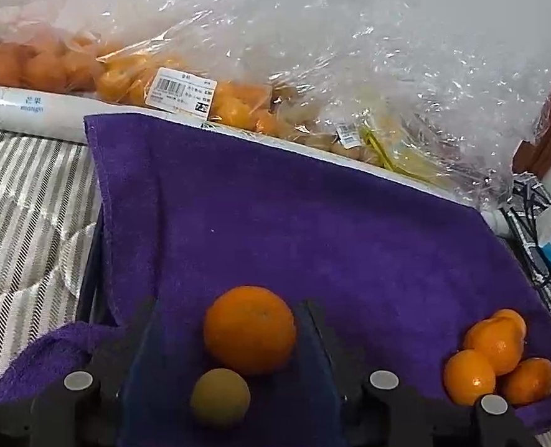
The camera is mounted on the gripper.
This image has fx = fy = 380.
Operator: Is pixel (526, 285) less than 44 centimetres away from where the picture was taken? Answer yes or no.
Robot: yes
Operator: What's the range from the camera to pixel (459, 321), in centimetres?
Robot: 26.1 centimetres
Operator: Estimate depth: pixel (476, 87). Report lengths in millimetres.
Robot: 406 millimetres
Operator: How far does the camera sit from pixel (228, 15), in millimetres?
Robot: 303 millimetres
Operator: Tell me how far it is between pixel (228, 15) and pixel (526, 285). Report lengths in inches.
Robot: 14.0 inches
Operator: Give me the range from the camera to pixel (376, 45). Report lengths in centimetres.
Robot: 35.7 centimetres
